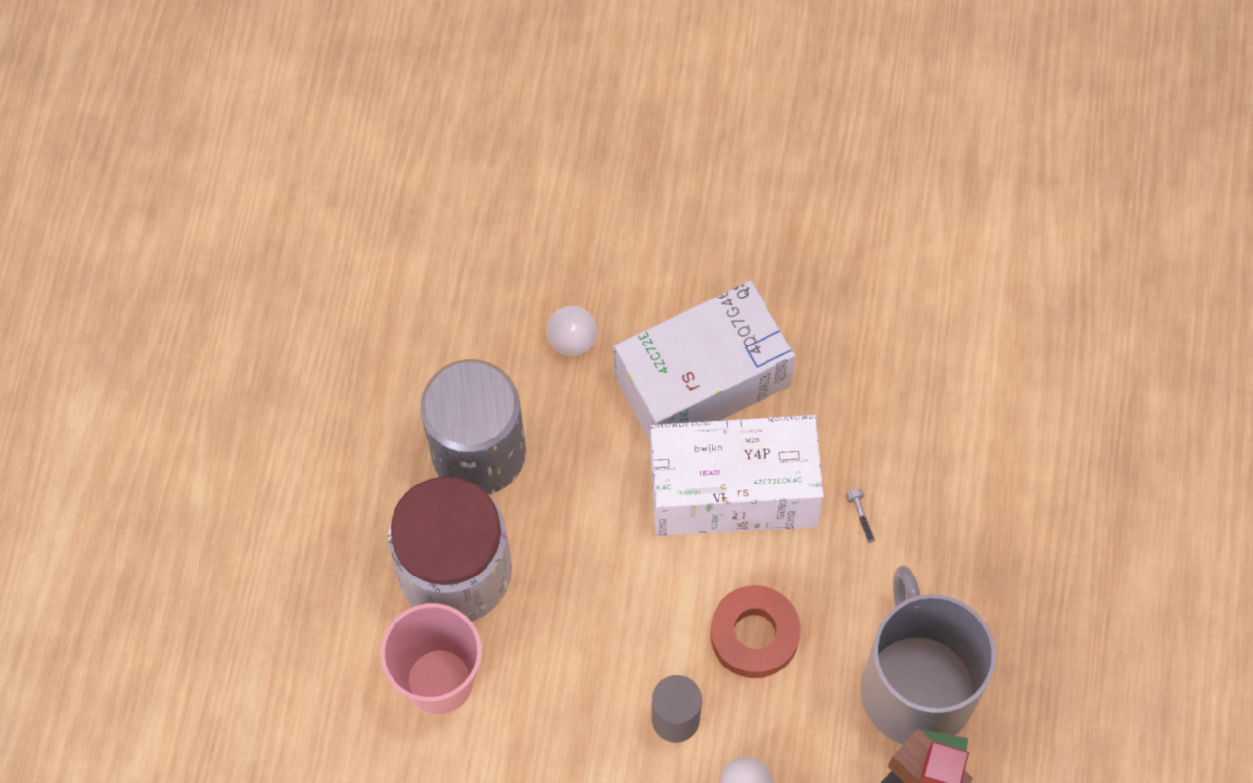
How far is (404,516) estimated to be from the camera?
1.791 metres

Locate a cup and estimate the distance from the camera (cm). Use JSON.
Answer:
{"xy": [432, 657], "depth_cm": 186.1}

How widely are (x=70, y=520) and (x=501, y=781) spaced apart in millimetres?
396

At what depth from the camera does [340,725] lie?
72.70 inches

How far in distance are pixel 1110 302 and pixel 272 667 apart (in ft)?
2.370

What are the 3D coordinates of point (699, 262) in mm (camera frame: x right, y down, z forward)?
(59, -104, 1983)

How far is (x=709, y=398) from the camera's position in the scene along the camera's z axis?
73.78 inches

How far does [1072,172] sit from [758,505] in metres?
0.412

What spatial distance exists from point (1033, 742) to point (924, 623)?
0.402 feet

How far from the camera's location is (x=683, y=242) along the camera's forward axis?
6.529 ft

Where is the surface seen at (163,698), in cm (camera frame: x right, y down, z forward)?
(-35.0, 23.2, 185.5)

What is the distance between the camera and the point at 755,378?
6.180 ft

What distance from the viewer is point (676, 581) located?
1886mm

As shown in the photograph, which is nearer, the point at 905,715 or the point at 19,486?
the point at 905,715

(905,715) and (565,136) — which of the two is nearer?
(905,715)

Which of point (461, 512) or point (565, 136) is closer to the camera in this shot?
point (461, 512)

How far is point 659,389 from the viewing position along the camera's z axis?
6.145 feet

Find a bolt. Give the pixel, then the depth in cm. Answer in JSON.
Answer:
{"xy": [856, 499], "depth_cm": 189.9}

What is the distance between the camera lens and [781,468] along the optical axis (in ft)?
6.043
